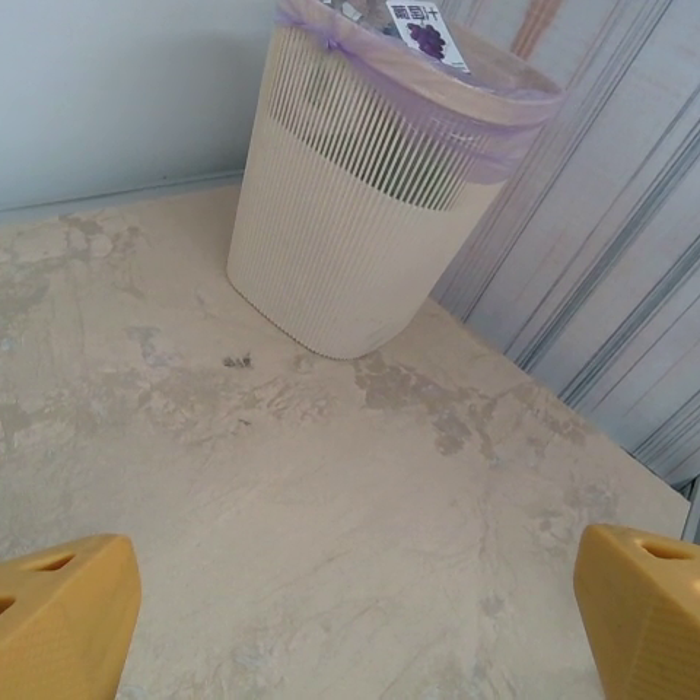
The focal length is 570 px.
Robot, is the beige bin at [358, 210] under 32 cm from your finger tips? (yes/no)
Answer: no
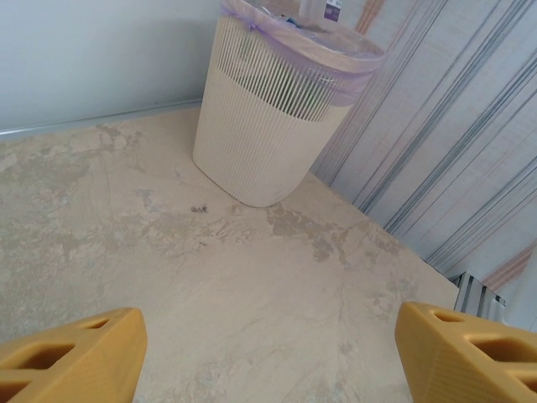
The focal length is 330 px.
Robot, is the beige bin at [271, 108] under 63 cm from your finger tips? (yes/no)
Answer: yes
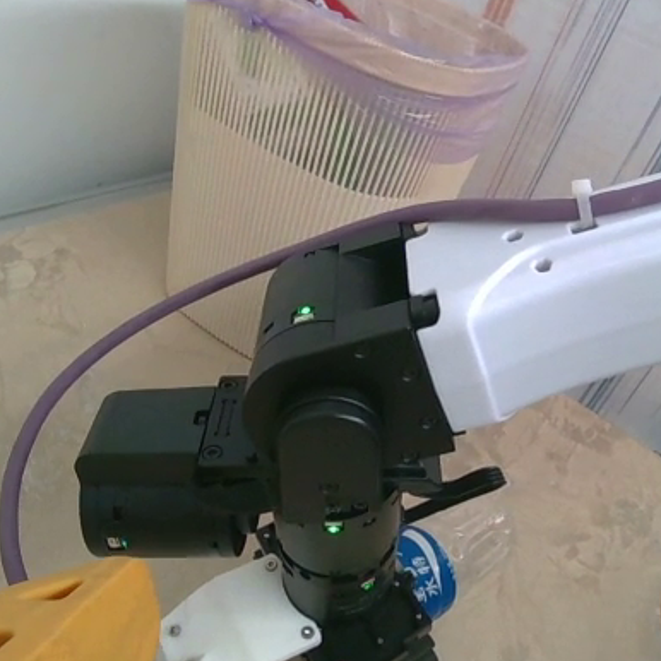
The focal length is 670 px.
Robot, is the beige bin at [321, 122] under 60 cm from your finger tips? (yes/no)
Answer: yes
